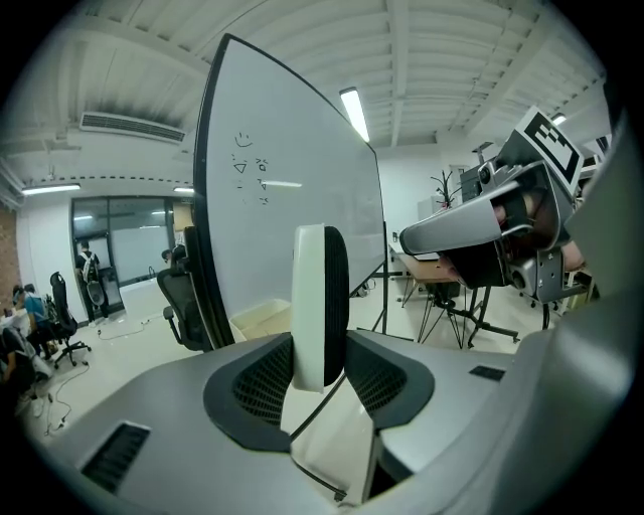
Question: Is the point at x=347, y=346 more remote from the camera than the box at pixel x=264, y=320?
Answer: no

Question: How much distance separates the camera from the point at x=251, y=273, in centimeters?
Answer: I'd say 28.0 centimeters.

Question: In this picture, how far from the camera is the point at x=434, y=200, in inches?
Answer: Depth: 76.2 inches.

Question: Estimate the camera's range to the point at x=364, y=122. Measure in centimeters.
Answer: Estimated at 164.0 centimeters.

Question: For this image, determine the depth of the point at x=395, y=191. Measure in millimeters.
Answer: Somewhere near 2757 millimeters.

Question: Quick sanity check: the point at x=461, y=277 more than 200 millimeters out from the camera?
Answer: no

